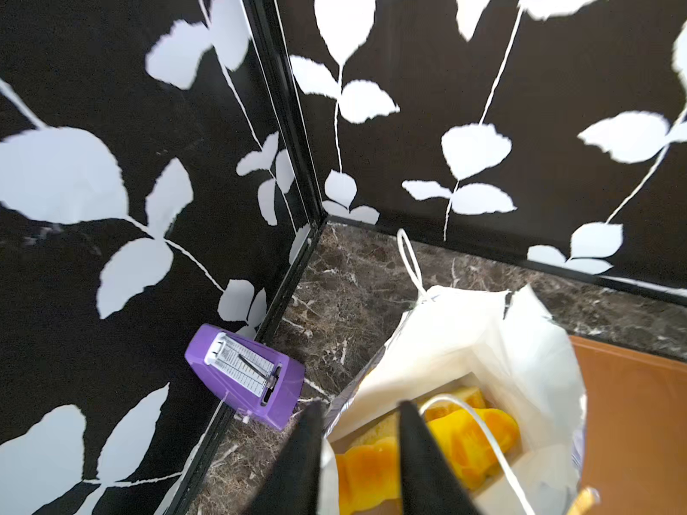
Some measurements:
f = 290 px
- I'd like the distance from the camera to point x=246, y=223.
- It's about 19.0 inches away.
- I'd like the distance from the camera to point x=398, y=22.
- It's about 13.6 inches away.
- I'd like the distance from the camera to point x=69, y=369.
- It's about 11.3 inches away.
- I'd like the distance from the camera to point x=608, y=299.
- It's about 19.2 inches away.
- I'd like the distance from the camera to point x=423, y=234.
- It's about 23.9 inches away.
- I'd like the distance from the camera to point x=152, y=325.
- It's about 14.2 inches away.
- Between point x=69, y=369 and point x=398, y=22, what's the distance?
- About 19.5 inches.
